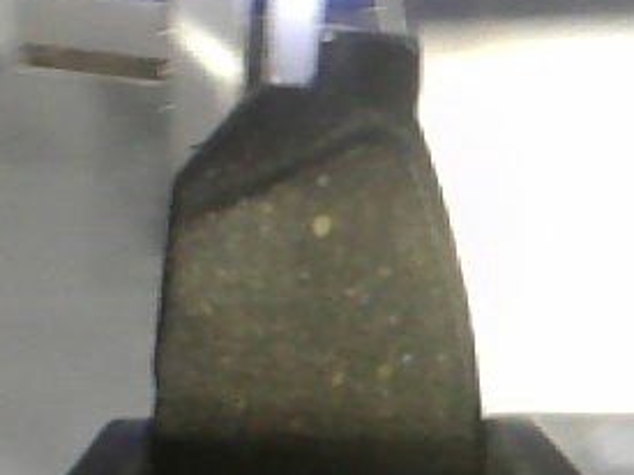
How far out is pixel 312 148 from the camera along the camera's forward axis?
11.3 centimetres

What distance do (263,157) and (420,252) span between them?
19mm

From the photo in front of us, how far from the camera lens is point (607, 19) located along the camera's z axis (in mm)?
443

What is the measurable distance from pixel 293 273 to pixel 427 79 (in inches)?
12.23

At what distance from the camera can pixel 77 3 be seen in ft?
3.257

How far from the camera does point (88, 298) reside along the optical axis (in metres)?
1.229

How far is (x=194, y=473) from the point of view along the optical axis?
118 millimetres

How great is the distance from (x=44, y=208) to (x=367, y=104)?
1213mm

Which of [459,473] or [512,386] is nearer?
[459,473]

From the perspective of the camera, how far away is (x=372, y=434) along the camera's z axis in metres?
0.116

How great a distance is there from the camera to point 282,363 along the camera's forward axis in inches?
4.55

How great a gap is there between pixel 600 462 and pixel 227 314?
0.797ft

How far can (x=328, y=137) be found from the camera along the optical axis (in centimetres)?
11.3

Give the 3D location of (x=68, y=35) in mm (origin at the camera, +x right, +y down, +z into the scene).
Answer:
(-224, -182, 1025)

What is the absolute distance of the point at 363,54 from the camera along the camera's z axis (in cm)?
11.7

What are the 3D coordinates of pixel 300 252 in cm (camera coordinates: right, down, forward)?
(-0.2, 0.2, 11.4)

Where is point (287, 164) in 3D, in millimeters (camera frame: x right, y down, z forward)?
(-3, -7, 114)

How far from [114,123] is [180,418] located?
1.274 meters
